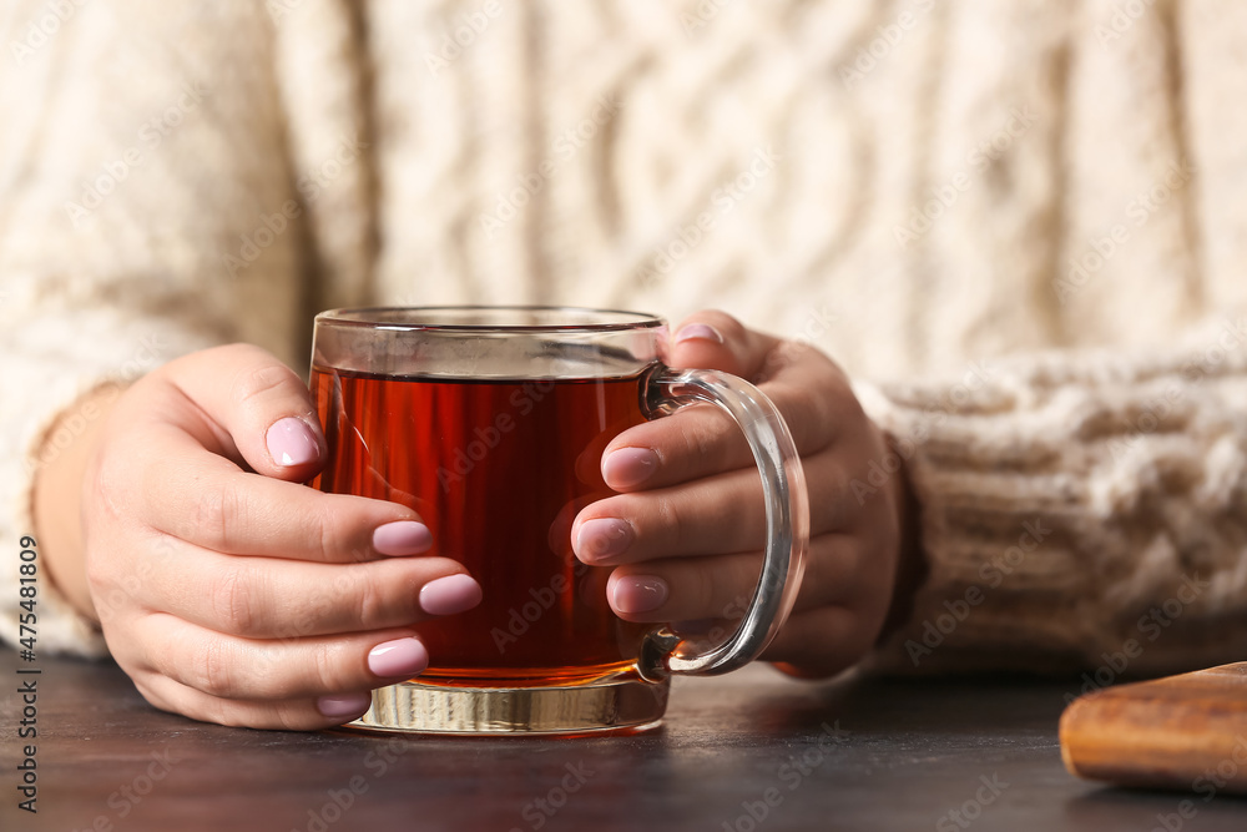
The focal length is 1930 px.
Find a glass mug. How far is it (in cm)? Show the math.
Position in the image: (524, 494)
Endpoints: (408, 311), (662, 711)
Size in pixels = √((662 − 408)² + (711 − 311)²) = 474 px
Physical size ≈ 10.6 cm
Depth = focal length × physical size / size in pixels = 1930 × 10.6 / 474 = 43.2 cm
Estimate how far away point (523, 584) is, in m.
0.427
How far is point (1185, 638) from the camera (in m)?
0.579
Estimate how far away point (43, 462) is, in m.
0.554
